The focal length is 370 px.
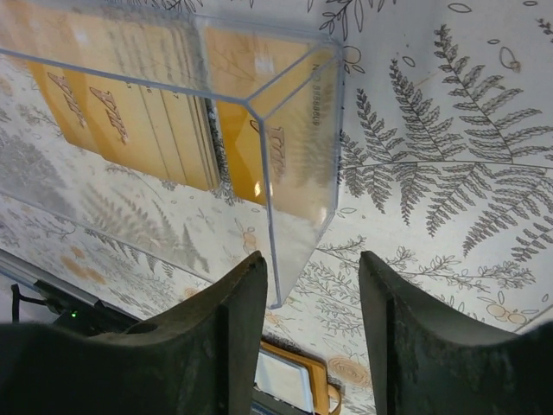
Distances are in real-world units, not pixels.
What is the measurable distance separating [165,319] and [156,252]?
259mm

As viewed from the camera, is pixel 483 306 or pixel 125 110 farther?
pixel 125 110

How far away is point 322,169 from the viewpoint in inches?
6.79

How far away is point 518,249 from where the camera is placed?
15.2cm

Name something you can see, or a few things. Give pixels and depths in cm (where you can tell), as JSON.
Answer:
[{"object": "box wall", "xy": [290, 173]}, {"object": "cards", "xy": [130, 112], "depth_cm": 21.9}]

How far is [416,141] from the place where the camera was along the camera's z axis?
14.7cm

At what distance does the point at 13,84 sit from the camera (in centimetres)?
27.4

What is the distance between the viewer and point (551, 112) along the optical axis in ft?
0.379

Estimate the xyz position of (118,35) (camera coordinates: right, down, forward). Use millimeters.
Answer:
(-77, -84, 191)

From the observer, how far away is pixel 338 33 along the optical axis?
0.449 feet

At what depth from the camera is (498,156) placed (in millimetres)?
133

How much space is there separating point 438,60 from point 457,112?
21 mm

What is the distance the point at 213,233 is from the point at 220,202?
0.034 meters

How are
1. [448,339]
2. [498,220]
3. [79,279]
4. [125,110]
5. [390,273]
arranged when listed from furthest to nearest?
[79,279] > [125,110] > [498,220] > [390,273] > [448,339]

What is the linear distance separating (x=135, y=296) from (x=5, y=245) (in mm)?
261

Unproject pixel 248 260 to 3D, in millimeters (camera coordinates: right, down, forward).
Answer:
(-10, 19, 134)

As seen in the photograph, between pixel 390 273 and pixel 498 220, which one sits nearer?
pixel 390 273

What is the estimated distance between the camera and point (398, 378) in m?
0.084
